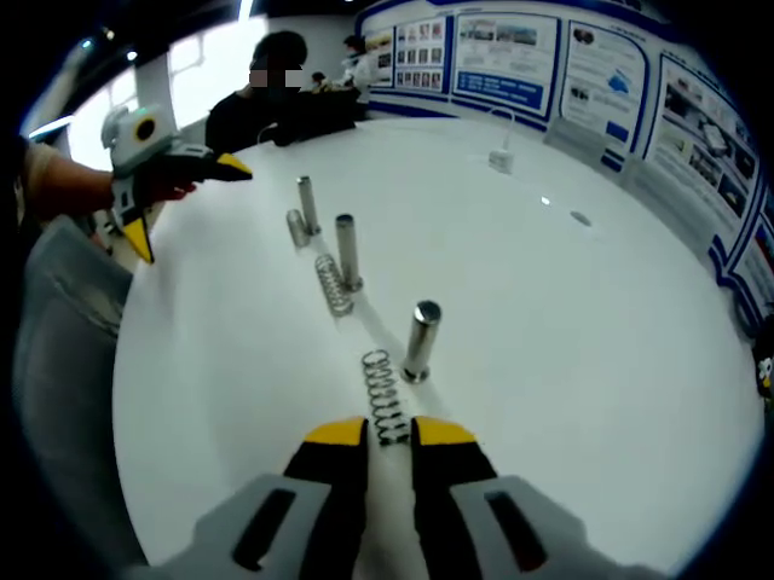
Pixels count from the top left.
How far do you reckon the metal pin at pixel (x=345, y=222) is from the small coil spring at pixel (x=391, y=423)?
a: 11.6 centimeters
b: 20.1 centimeters
c: 35.0 centimeters

a: 11.6 centimeters

Is the small coil spring at pixel (x=391, y=423) more than 3.2 centimeters wide, edge to edge?
a: No
b: Yes

a: No

The small coil spring at pixel (x=391, y=423) is how far from the camera?
a: 5.9 centimeters
b: 12.3 centimeters

b: 12.3 centimeters

How far does the camera sit from the metal pin at pixel (x=345, y=222)?
a: 24.6 centimeters
b: 42.1 centimeters
c: 14.4 centimeters

c: 14.4 centimeters

